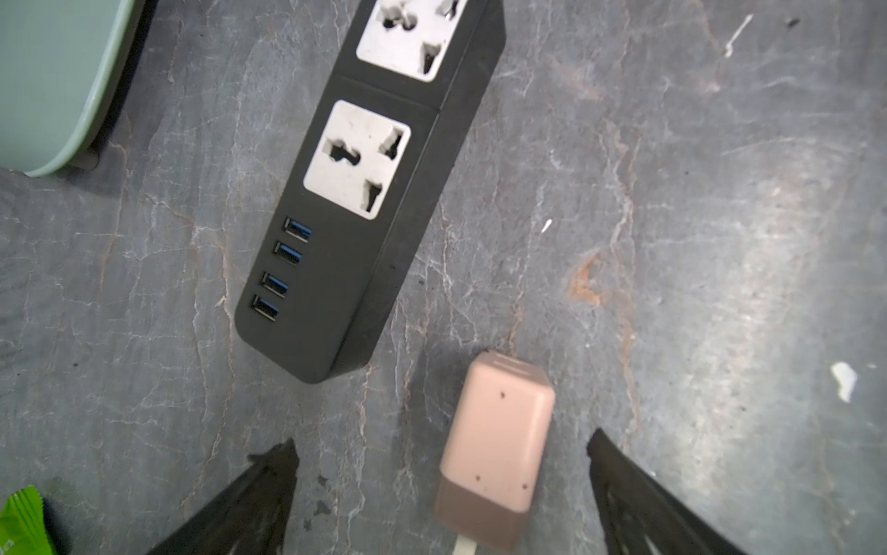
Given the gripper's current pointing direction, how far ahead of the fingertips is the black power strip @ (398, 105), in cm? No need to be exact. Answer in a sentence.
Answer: Measured along the approach axis, the fingertips are short of the black power strip @ (398, 105) by 6 centimetres.
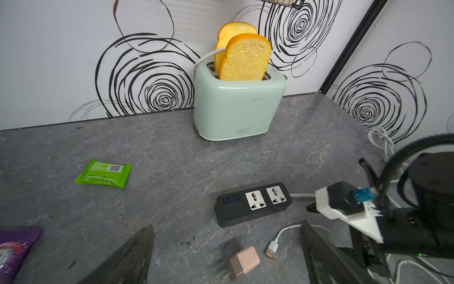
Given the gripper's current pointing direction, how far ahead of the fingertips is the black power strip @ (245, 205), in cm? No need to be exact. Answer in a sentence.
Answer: Measured along the approach axis, the fingertips are short of the black power strip @ (245, 205) by 16 centimetres.
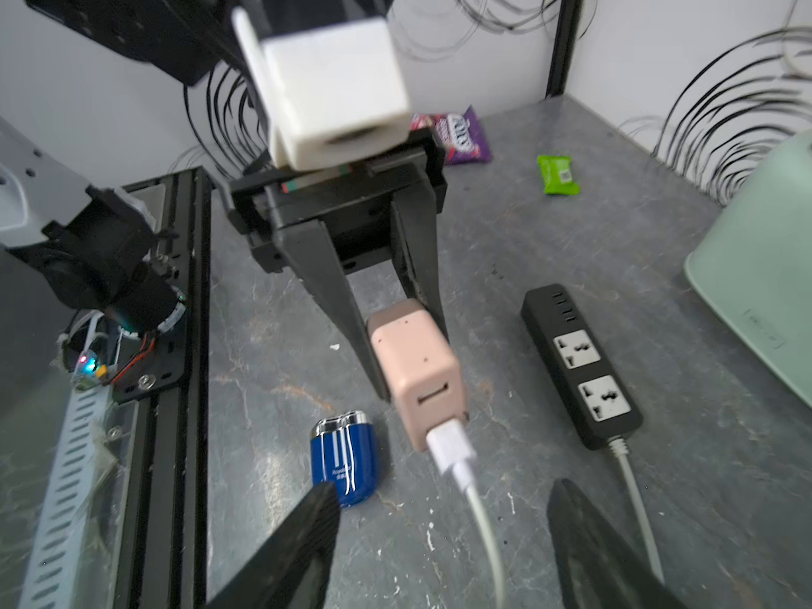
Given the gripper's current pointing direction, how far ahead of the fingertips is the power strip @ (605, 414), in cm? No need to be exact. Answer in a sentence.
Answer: Measured along the approach axis, the fingertips are short of the power strip @ (605, 414) by 17 centimetres.
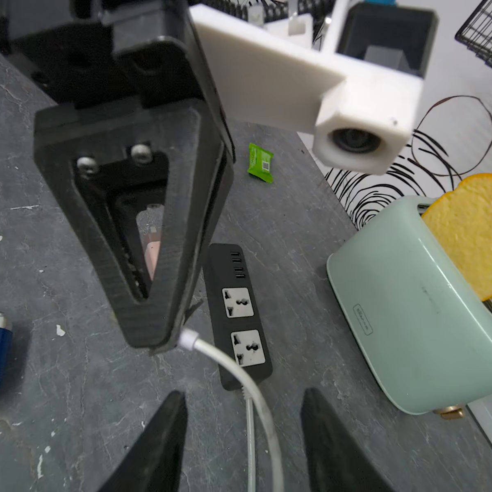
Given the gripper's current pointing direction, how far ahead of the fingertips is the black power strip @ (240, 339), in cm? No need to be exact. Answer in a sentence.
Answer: Measured along the approach axis, the fingertips are short of the black power strip @ (240, 339) by 16 centimetres.
